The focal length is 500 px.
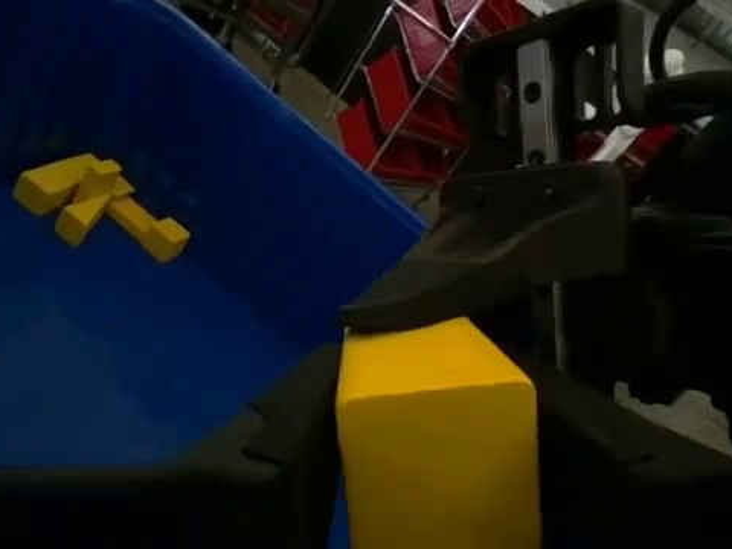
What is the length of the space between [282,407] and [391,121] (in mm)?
2922

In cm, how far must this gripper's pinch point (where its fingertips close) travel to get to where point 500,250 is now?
3.6

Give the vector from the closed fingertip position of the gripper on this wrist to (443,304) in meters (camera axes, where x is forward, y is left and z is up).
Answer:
(0.007, -0.006, 0.013)

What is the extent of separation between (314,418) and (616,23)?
13.4 centimetres

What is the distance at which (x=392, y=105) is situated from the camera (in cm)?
284.9

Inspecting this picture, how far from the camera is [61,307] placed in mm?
405

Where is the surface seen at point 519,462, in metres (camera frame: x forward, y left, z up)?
(0.074, -0.023, -0.029)

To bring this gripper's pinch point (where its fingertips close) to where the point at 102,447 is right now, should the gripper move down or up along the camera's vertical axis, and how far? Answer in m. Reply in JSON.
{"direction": "down", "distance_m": 0.100}

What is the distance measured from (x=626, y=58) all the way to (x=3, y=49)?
1.418 ft

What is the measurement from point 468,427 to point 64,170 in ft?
1.667

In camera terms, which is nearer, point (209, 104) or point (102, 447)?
point (102, 447)

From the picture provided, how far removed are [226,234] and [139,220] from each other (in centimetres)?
8.7

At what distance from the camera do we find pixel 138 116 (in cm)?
50.3

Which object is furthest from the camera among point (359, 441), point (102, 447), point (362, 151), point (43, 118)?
point (362, 151)

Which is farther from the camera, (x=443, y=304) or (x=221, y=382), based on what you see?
(x=221, y=382)

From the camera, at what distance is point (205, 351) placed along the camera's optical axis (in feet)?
1.505

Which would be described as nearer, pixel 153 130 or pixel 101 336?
pixel 101 336

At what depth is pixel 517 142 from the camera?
0.171m

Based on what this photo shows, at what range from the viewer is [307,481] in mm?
73

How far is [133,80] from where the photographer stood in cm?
48.4

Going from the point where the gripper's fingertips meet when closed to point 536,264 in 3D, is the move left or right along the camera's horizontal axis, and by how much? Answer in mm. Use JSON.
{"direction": "right", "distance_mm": 31}

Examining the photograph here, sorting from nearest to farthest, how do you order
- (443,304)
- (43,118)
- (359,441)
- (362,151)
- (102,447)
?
(359,441), (443,304), (102,447), (43,118), (362,151)

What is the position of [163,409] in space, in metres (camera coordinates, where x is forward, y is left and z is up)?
(0.391, 0.160, -0.107)

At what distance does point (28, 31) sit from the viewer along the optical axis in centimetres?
38.0

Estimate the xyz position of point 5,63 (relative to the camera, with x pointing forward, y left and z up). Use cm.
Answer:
(38.1, 27.6, 16.2)

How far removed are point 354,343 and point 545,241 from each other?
0.057 meters

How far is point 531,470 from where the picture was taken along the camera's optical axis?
0.075 meters
